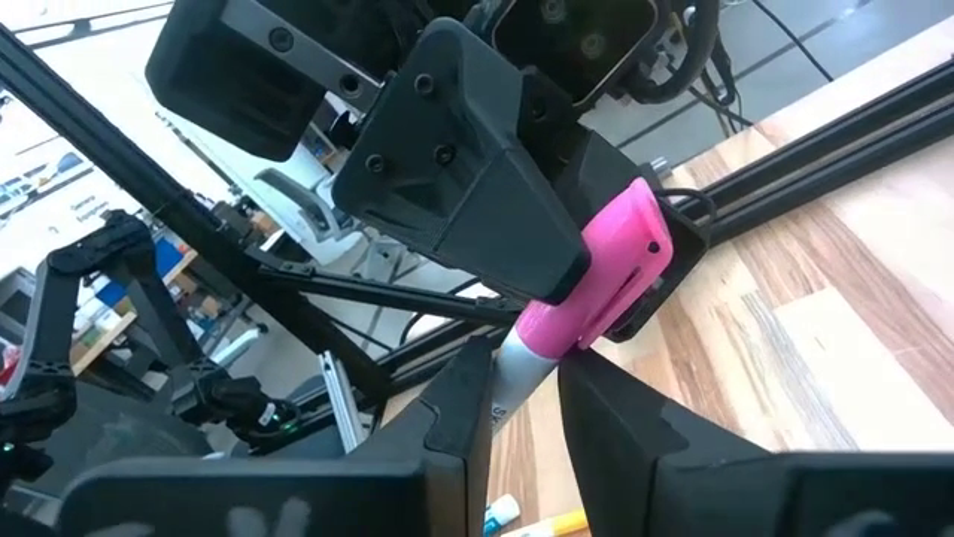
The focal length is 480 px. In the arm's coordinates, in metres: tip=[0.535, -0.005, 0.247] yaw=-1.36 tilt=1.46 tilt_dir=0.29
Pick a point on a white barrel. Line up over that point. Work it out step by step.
White barrel: pixel (513, 372)
Going straight down, the gripper lands at: (524, 352)
Gap right in the image ≈ -0.002 m
Gap up in the image ≈ -0.008 m
Image right, in the arm's axes = (cos(yaw), sin(yaw)) = (cos(-1.36), sin(-1.36)) = (0.209, -0.978)
Image up, in the arm's axes = (-sin(yaw), cos(yaw)) = (0.978, 0.209)
Move = gap right * image right + gap up * image up = -0.002 * (0.209, -0.978) + (-0.008) * (0.978, 0.209) = (-0.008, 0.000) m
Target = tip + move = (0.535, -0.005) + (-0.008, 0.000) = (0.527, -0.005) m
Distance to move = sqrt((-0.008)^2 + 0.000^2) = 0.008 m
Lined up to begin with (within 0.02 m)? 0.008 < 0.02, so yes
